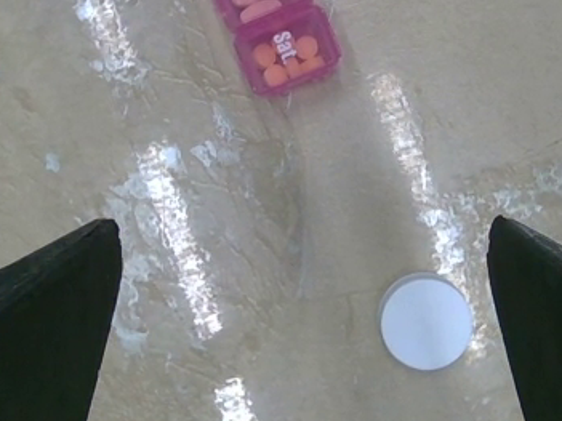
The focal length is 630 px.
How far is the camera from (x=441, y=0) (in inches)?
10.49

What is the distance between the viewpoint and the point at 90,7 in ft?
0.914

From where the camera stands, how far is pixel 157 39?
0.277 metres

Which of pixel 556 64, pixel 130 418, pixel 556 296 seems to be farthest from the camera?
pixel 130 418

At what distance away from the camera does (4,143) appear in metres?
0.286

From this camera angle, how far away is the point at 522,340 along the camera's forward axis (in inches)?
4.88

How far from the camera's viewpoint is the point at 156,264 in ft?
0.936

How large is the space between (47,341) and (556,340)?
8.7cm

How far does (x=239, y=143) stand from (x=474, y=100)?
105 millimetres

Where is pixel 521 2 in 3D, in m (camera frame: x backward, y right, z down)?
(-0.264, 0.105, -0.091)

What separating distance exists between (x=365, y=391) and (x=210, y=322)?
2.94 inches

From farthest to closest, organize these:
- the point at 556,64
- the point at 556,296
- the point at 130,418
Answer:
the point at 130,418, the point at 556,64, the point at 556,296

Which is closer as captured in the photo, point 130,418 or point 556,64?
point 556,64

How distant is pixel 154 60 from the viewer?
0.278m

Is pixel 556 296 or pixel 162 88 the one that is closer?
pixel 556 296

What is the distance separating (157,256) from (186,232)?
0.055 ft

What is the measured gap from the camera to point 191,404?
289 mm

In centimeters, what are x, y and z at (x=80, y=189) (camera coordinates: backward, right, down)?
(-28.5, -8.9, -1.0)

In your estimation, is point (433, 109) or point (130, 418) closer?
point (433, 109)

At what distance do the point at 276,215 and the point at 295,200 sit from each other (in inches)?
0.42

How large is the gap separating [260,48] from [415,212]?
0.097m

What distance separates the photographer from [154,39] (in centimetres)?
27.8

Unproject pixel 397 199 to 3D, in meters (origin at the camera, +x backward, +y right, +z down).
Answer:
(-0.275, 0.051, -0.005)
